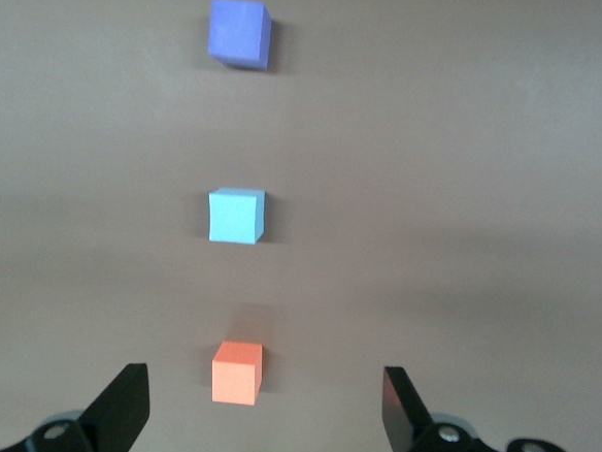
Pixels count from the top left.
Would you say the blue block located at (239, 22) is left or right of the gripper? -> Left
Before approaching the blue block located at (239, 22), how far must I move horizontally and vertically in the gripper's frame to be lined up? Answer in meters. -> Left 0.050 meters; up 0.258 meters
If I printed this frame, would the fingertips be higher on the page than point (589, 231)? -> No
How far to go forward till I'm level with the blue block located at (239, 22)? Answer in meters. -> 0.313 meters
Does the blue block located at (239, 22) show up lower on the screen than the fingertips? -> No
